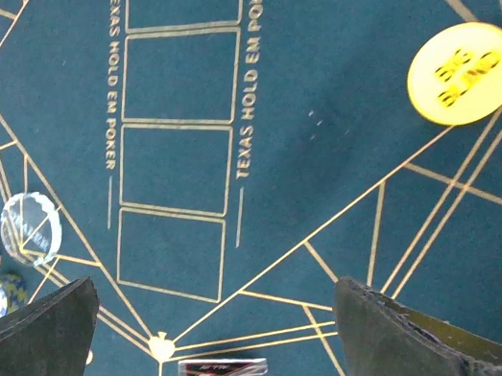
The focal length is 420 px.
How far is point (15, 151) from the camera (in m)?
0.361
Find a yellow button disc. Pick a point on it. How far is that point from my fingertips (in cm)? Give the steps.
Where the fingertips would meet: pixel (213, 286), depth ≈ 14.9 cm
Yellow button disc: pixel (464, 73), depth ≈ 21.6 cm
Forward = object depth - fingertip depth = 21.6 - 14.9 = 6.7 cm
Right of the fingertips ≈ 13.1 cm
Down from the fingertips ≈ -10.3 cm
Straight-line distance = √(forward² + right² + down²) = √(6.7² + 13.1² + (-10.3)²) = 18.0 cm
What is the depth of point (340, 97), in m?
0.247
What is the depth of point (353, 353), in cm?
12.7
